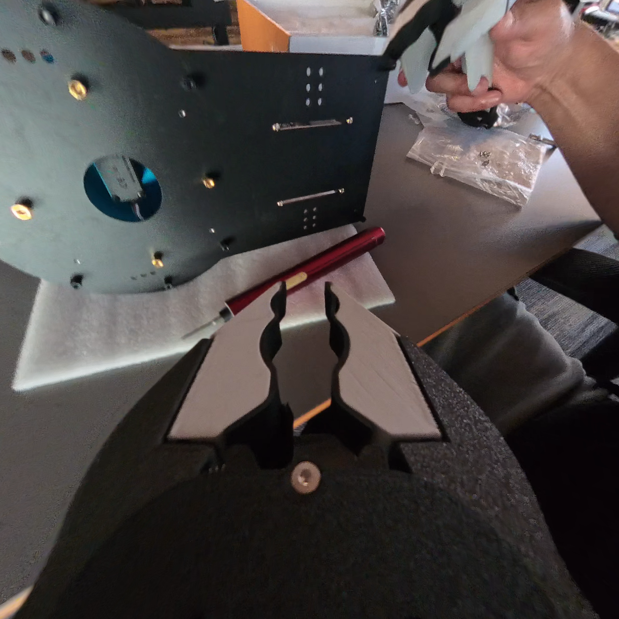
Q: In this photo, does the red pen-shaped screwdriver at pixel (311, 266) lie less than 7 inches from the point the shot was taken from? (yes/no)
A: No.
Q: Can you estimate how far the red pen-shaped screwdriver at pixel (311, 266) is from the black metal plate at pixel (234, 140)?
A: Around 4.1 inches.
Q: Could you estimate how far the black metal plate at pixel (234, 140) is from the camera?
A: Around 6.9 inches.
